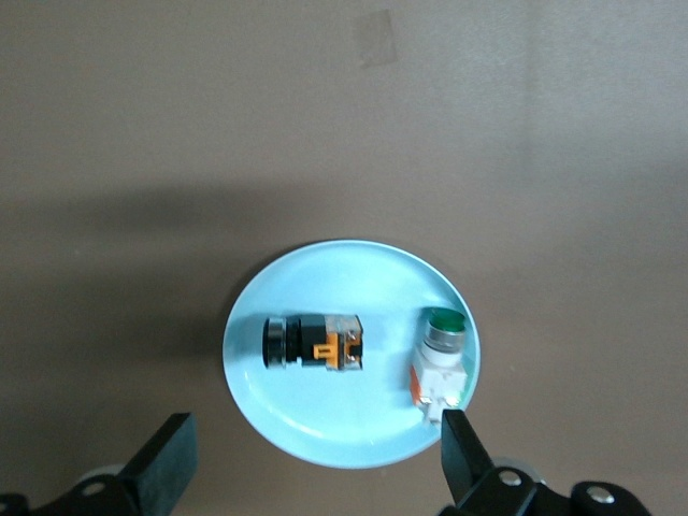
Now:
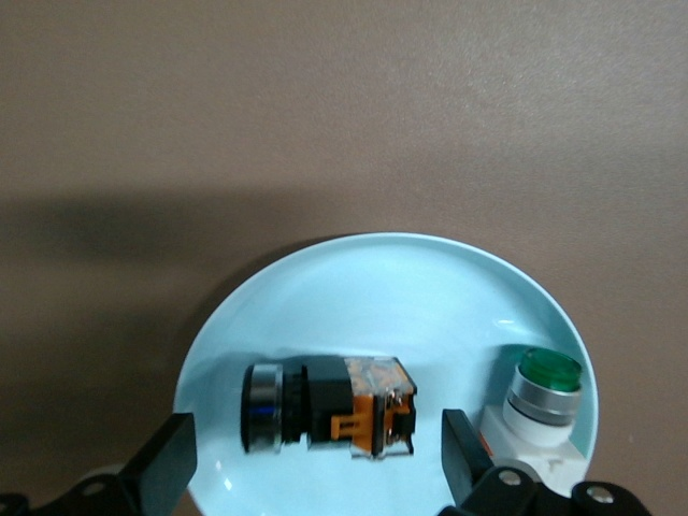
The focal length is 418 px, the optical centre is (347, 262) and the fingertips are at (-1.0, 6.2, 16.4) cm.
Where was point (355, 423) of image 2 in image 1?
[327, 350]
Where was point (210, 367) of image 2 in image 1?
[243, 319]
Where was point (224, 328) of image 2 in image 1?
[251, 297]
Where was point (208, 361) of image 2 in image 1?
[242, 316]
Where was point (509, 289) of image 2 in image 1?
[424, 273]
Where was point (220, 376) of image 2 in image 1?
[250, 325]
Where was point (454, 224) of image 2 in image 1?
[390, 232]
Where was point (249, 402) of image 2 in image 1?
[267, 338]
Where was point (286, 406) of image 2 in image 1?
[288, 341]
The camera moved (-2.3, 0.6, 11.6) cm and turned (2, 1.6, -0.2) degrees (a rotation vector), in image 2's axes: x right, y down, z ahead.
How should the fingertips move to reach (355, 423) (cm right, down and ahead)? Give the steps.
Match in image 1: (327, 350)
Lens distortion: small
Corrected for the turn = (327, 350) rotated by (-2, -1.6, 0.2) degrees = (315, 365)
Shift in y = 365 - 423 = -58 px
Pixels from centre = 365 - 262 = 103 px
Depth = (focal length × move down - pixels from centre × move ahead) / shift = (418 × 0.6 - 103 × 11.6) / (-58) = (250.8 - 1194.8) / (-58) = -944 / (-58) = 16.3 cm
Right of the camera = (x - centre x) × depth / focal length = (355 - 347) × 16.3 / 418 = 0.3 cm
Down from the camera = (y - centre y) × depth / focal length = (423 - 262) × 16.3 / 418 = 6.3 cm
Offset = (right, down, depth) - fingertips = (0.3, 6.3, 16.3) - (-1.0, 6.2, 16.4) = (1.3, 0.1, -0.1) cm
Between the fingers? yes
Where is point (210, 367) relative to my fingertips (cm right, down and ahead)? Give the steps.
Match in image 1: (243, 319)
Lens distortion: small
Corrected for the turn = (243, 319) rotated by (-2, -1.6, 0.2) degrees = (230, 334)
Shift in y = 334 - 367 = -33 px
Pixels from centre = 334 - 262 = 72 px
Depth = (focal length × move down - pixels from centre × move ahead) / shift = (418 × 0.6 - 72 × 11.6) / (-33) = (250.8 - 835.2) / (-33) = -584.4 / (-33) = 17.7 cm
Right of the camera = (x - centre x) × depth / focal length = (210 - 347) × 17.7 / 418 = -5.8 cm
Down from the camera = (y - centre y) × depth / focal length = (367 - 262) × 17.7 / 418 = 4.4 cm
Offset = (right, down, depth) - fingertips = (-5.8, 4.4, 17.7) - (-1.0, 6.2, 16.4) = (-4.8, -1.8, 1.3) cm
Between the fingers? maybe
